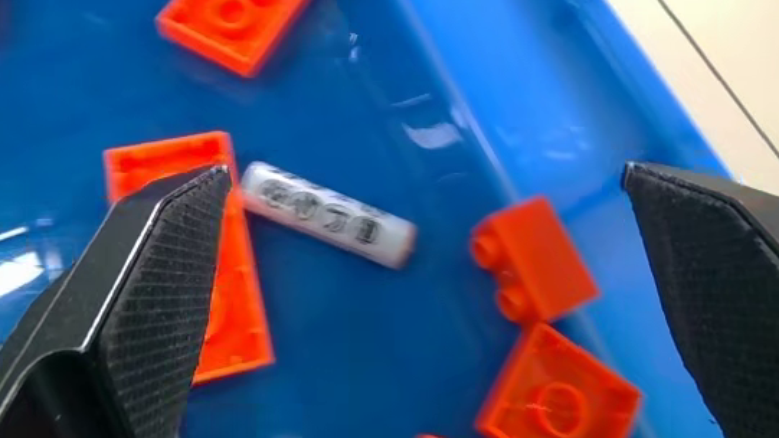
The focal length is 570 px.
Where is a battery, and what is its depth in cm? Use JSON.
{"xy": [327, 213], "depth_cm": 14.9}
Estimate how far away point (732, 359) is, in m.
0.072
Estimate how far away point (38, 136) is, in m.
0.155
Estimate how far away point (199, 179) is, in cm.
9.1
